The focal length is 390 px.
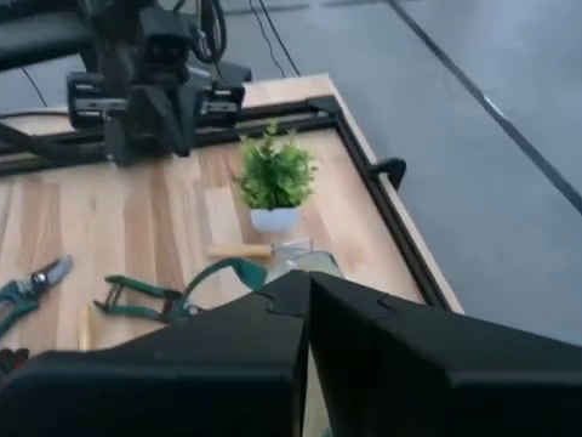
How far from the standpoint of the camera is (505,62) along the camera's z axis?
268.2cm

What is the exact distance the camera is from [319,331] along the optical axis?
3.58 inches

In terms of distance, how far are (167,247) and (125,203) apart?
0.12 m

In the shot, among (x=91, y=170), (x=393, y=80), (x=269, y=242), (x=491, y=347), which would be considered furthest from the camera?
(x=393, y=80)

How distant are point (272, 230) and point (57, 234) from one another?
0.33 meters

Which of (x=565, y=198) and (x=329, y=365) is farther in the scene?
(x=565, y=198)

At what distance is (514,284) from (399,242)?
1273 mm

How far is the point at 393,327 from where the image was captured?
6.3 centimetres

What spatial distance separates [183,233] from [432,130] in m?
1.91

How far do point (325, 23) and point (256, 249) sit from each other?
107.00 inches

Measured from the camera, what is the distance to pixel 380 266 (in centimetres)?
58.8

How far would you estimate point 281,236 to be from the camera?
0.61m

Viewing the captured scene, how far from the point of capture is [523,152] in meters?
2.14

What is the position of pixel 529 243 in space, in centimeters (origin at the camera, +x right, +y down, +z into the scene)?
(103.4, 10.8, 176.1)

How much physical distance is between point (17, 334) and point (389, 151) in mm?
1859

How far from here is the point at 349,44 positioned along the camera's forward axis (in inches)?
106.52

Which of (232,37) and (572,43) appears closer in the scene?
(232,37)

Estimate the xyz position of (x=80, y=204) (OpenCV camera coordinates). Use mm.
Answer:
(-341, -23, 619)

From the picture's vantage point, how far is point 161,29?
0.37 m

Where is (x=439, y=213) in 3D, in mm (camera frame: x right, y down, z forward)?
(671, -25, 1825)

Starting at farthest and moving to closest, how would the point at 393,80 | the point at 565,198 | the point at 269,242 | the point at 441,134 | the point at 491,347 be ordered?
the point at 393,80
the point at 441,134
the point at 565,198
the point at 269,242
the point at 491,347

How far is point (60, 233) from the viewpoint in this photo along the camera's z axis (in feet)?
1.91

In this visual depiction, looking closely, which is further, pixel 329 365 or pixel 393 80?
pixel 393 80
